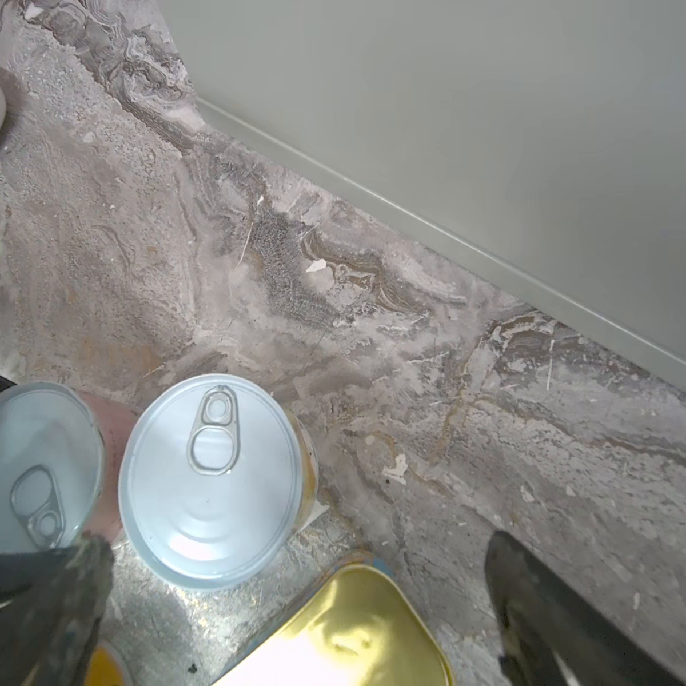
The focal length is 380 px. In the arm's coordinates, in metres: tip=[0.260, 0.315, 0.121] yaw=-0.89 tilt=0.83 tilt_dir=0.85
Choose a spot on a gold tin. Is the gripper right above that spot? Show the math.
Gold tin: pixel (354, 639)
Where the gripper would land: (329, 518)
Gap right in the picture ≈ 0.011 m
Gap up in the picture ≈ -0.034 m
Picture right, in the arm's axes = (cos(yaw), sin(yaw)) = (cos(-0.89), sin(-0.89)) = (0.629, -0.777)
Picture up, in the arm's axes = (-sin(yaw), cos(yaw)) = (0.777, 0.629)
Move = gap right · picture right + gap up · picture up = 0.011 · (0.629, -0.777) + (-0.034) · (0.777, 0.629) = (-0.019, -0.030) m
New position = tip + move = (0.260, 0.315) + (-0.019, -0.030) = (0.241, 0.285) m
Distance to move = √((-0.019)² + (-0.030)²) = 0.036 m
Lined up (within 0.02 m)? 0.036 ≥ 0.02, so no
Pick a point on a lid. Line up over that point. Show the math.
Lid: pixel (213, 463)
Where the gripper would land: (329, 518)
Gap right in the picture ≈ -0.040 m
Gap up in the picture ≈ 0.024 m
Picture right, in the arm's axes = (cos(yaw), sin(yaw)) = (cos(-0.89), sin(-0.89)) = (0.629, -0.777)
Picture up, in the arm's axes = (-sin(yaw), cos(yaw)) = (0.777, 0.629)
Move = gap right · picture right + gap up · picture up = -0.040 · (0.629, -0.777) + 0.024 · (0.777, 0.629) = (-0.007, 0.046) m
New position = tip + move = (0.260, 0.315) + (-0.007, 0.046) = (0.253, 0.361) m
Distance to move = √((-0.007)² + 0.046²) = 0.047 m
Lined up before the move (within 0.02 m)? 0.047 ≥ 0.02, so no
